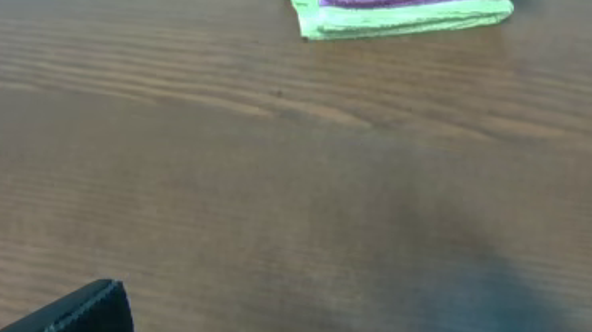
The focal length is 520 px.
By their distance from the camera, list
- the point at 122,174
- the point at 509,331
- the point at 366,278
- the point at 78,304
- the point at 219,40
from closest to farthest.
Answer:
1. the point at 78,304
2. the point at 509,331
3. the point at 366,278
4. the point at 122,174
5. the point at 219,40

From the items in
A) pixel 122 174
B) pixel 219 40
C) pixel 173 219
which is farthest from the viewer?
pixel 219 40

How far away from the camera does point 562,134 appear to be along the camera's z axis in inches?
11.61

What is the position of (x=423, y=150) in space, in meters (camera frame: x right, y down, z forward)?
(0.075, -0.009, 0.296)

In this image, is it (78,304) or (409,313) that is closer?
(78,304)

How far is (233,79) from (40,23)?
0.169 metres

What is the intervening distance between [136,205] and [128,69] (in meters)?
0.120

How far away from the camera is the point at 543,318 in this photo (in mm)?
225

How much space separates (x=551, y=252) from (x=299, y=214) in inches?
5.04

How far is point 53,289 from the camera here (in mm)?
259

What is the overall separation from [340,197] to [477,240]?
7.4 cm

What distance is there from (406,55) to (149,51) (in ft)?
0.594

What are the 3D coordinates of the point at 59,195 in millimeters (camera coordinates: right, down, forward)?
(-124, 15, 296)

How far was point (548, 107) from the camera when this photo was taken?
1.021ft

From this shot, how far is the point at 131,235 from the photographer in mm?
275

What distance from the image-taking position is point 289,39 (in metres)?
0.377

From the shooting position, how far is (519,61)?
34.3cm

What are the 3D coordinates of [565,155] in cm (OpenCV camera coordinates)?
(15.7, -0.5, 28.5)

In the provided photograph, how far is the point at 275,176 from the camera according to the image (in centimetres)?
29.3

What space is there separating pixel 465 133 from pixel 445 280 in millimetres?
100

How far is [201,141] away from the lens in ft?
1.033
